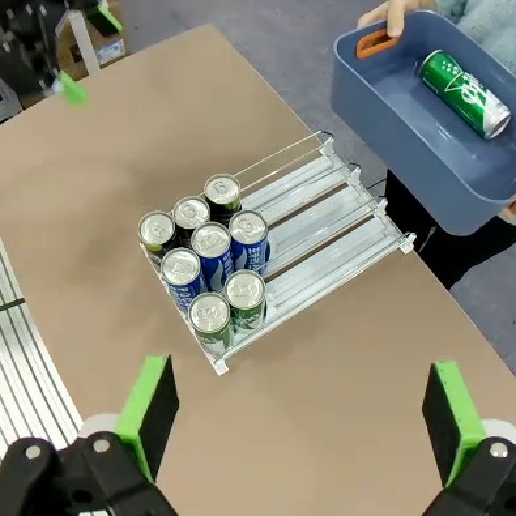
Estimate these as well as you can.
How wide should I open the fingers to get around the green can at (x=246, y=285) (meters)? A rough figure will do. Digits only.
0.05
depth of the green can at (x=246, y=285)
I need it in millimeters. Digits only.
585
